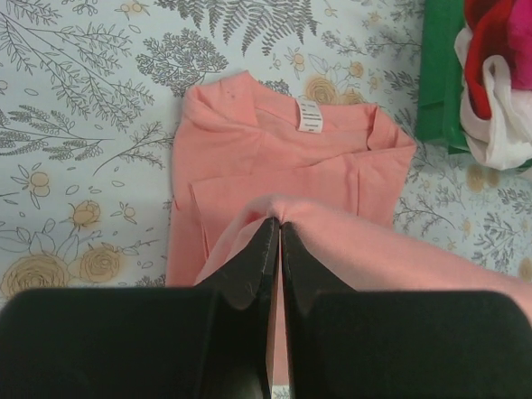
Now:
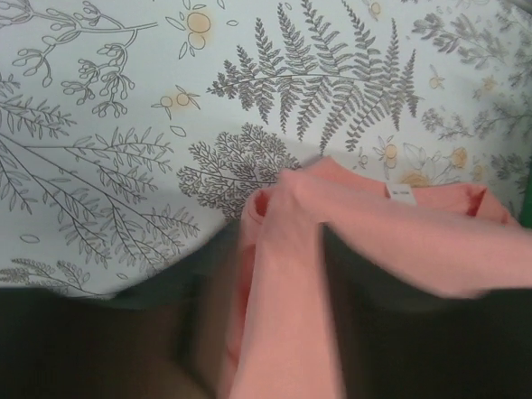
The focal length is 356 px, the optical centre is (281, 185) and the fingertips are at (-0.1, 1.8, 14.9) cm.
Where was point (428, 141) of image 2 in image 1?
[329, 54]
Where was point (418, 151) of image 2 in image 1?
[321, 61]
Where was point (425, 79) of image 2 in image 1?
[321, 9]
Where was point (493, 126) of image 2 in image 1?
[382, 49]
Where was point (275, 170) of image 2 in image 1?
[208, 63]
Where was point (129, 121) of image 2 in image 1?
[99, 19]
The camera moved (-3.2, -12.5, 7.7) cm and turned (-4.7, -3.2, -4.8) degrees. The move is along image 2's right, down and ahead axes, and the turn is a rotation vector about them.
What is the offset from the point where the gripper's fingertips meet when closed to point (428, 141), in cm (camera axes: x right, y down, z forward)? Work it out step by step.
In image 1: (329, 54)
Lens distortion: small
Without the rotation = (329, 54) rotated by (4.7, 3.2, 4.8) degrees = (364, 24)
Disparity in y = 24 − 141 = -117 px
Pixels from centre = 24 − 185 = -161 px
Depth = (focal length × move down − pixels from centre × move ahead) ÷ disparity = (356 × (-12.5) − (-161) × 7.7) ÷ (-117) = (-4450 − (-1239.7)) ÷ (-117) = -3210.3 ÷ (-117) = 27.4 cm
Right of the camera ≈ 11.5 cm
Down from the camera ≈ -3.4 cm
From the fingertips = (right, down, depth) − fingertips = (11.5, -3.4, 27.4) − (-0.1, 1.8, 14.9) = (11.6, -5.2, 12.5) cm
Between the fingers? no
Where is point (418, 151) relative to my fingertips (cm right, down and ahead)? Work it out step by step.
In image 1: (321, 61)
Lens distortion: small
Without the rotation = (321, 61) rotated by (4.7, 3.2, 4.8) degrees = (355, 31)
Disparity in y = 31 − 151 = -120 px
Pixels from centre = 31 − 185 = -154 px
Depth = (focal length × move down − pixels from centre × move ahead) ÷ disparity = (356 × (-12.5) − (-154) × 7.7) ÷ (-120) = (-4450 − (-1185.8)) ÷ (-120) = -3264.2 ÷ (-120) = 27.2 cm
Right of the camera ≈ 10.6 cm
Down from the camera ≈ -2.7 cm
From the fingertips = (right, down, depth) − fingertips = (10.6, -2.7, 27.2) − (-0.1, 1.8, 14.9) = (10.7, -4.5, 12.3) cm
Between the fingers? no
